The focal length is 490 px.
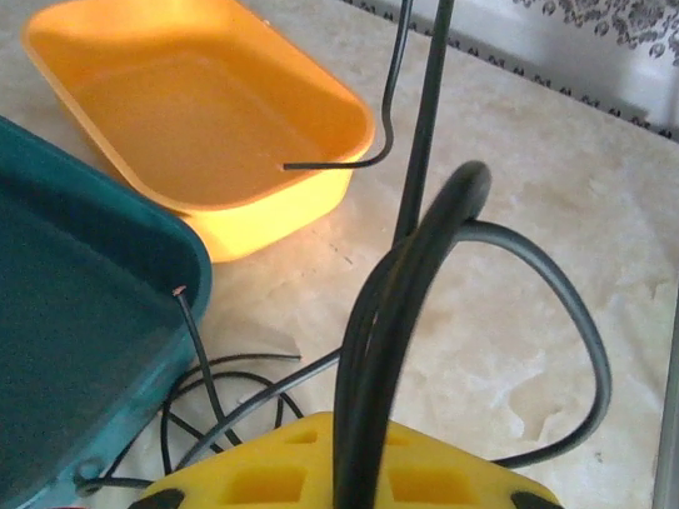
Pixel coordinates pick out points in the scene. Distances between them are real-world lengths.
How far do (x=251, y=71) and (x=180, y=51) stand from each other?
7.3 centimetres

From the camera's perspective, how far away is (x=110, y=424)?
0.185 meters

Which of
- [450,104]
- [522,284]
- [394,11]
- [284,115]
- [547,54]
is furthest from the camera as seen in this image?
[394,11]

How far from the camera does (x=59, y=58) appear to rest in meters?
0.362

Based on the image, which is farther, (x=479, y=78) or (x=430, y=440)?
(x=479, y=78)

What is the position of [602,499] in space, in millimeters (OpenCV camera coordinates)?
(140, 130, 257)

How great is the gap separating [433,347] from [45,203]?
253 mm

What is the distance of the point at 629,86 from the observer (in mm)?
536

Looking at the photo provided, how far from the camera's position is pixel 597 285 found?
0.350 metres

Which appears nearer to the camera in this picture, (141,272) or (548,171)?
(141,272)

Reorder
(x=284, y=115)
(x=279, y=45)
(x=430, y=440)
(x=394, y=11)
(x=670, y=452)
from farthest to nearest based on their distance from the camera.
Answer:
(x=394, y=11), (x=284, y=115), (x=279, y=45), (x=670, y=452), (x=430, y=440)

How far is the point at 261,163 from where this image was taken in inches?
14.68

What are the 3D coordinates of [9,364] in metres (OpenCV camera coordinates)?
(-0.172, 0.057, 0.254)

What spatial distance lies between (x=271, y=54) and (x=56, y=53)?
6.15 inches

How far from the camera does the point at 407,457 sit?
0.238 feet

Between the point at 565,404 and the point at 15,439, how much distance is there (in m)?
0.295

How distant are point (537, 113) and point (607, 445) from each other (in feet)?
1.053

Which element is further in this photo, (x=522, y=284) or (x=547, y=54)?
(x=547, y=54)

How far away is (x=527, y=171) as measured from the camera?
419mm

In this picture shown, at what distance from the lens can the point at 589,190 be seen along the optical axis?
1.362ft

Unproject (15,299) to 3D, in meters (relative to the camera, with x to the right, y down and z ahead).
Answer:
(-0.184, 0.026, 0.277)

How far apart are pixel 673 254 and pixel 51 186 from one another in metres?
0.442

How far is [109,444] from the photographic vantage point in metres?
0.211
